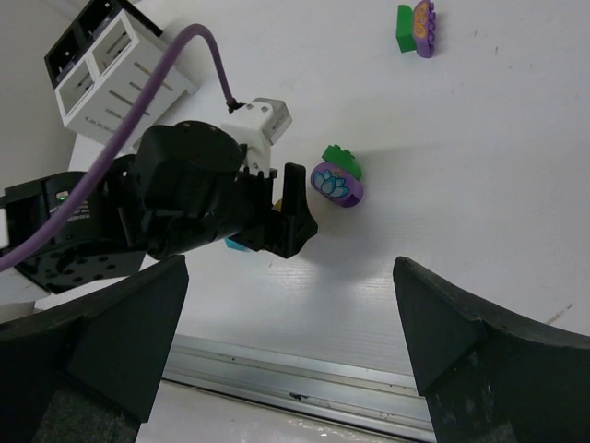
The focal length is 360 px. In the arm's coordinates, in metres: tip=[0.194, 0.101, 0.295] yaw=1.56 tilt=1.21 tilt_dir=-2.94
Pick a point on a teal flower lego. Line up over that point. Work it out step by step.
Teal flower lego: pixel (328, 184)
Going straight down, the gripper lands at: (425, 302)
Offset right in the picture ≈ -0.095 m
Offset up in the picture ≈ 0.140 m
Picture right, in the arm's axes = (cos(yaw), sin(yaw)) = (cos(1.56), sin(1.56)) = (0.011, 1.000)
Picture up, in the arm's axes = (-sin(yaw), cos(yaw)) = (-1.000, 0.011)
Move = offset right * picture right + offset up * picture up = -0.095 * (0.011, 1.000) + 0.140 * (-1.000, 0.011) = (-0.141, -0.093) m
New position = tip + move = (0.194, 0.101) + (-0.141, -0.093) = (0.053, 0.008) m
Length of the move = sqrt((-0.141)^2 + (-0.093)^2) = 0.169 m
Lined up before the move (within 0.02 m)? 0.169 >= 0.02, so no
